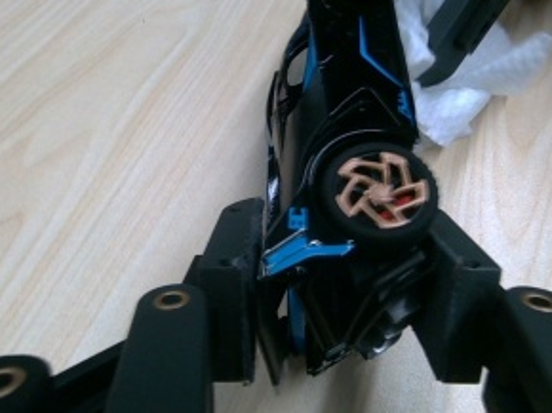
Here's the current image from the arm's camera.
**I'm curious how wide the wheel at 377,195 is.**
approximately 2.1 cm

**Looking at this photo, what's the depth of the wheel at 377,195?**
approximately 7.1 cm

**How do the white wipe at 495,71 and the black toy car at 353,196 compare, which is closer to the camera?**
the black toy car

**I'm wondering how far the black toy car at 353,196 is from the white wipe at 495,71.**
approximately 11.0 cm

